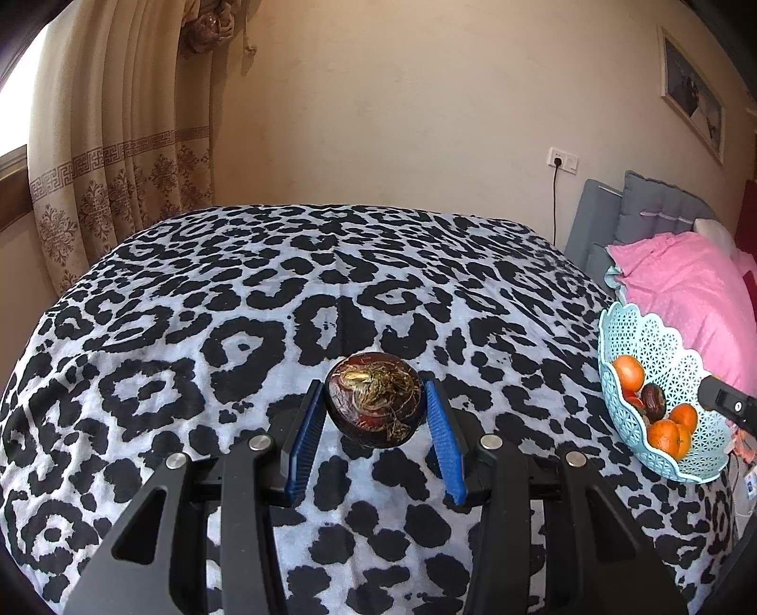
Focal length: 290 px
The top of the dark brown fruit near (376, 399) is 75 mm above the table.
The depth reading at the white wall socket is 990 mm.
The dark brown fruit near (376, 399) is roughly 40 mm across.
